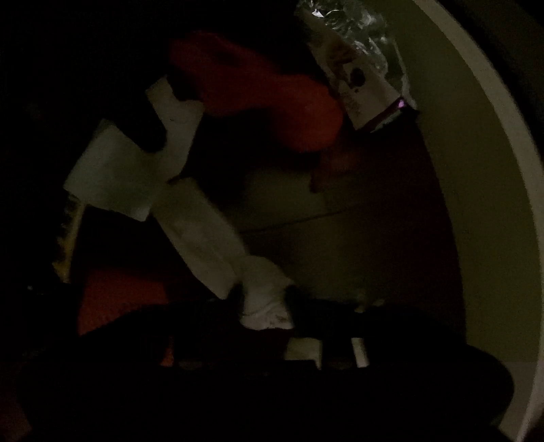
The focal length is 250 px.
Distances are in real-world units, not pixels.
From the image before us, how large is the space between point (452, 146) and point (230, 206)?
190mm

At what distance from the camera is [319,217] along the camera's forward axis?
6.95 inches

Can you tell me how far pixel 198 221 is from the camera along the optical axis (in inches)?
6.94

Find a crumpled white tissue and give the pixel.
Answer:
[262,286]

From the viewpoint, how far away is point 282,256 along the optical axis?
0.578 feet

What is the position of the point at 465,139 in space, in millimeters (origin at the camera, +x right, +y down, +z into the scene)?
(158, -74, 147)

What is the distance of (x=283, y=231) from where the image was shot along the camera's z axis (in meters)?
0.178

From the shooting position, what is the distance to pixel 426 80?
16.3 centimetres

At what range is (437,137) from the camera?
0.178m

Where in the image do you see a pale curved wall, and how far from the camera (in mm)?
[452,190], 177 mm

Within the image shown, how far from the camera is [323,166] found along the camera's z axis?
17.8 cm

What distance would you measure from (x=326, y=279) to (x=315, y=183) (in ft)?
0.224

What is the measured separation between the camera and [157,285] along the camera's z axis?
176mm

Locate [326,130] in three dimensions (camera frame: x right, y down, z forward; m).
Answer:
(0.042, -0.071, 0.164)

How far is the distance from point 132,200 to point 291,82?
0.469 feet

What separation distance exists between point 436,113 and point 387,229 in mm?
118
